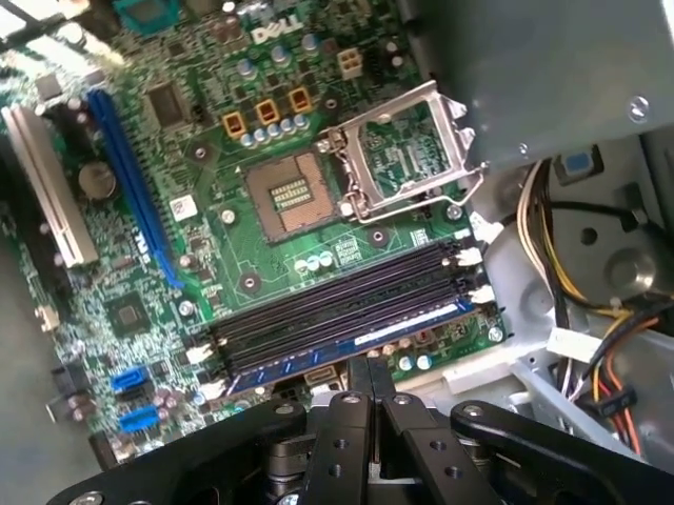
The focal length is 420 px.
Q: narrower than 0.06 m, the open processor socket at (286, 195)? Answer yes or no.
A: Yes
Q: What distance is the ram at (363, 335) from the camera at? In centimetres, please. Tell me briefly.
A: The range from the camera to the ram at (363, 335) is 21.7 cm.
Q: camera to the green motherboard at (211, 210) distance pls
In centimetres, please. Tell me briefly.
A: The green motherboard at (211, 210) is at a depth of 22.8 cm.
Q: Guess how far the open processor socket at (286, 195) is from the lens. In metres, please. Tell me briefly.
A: Looking through the camera, the open processor socket at (286, 195) is about 0.225 m away.
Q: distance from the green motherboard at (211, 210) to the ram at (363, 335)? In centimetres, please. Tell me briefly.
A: The distance of the green motherboard at (211, 210) from the ram at (363, 335) is about 10.6 cm.
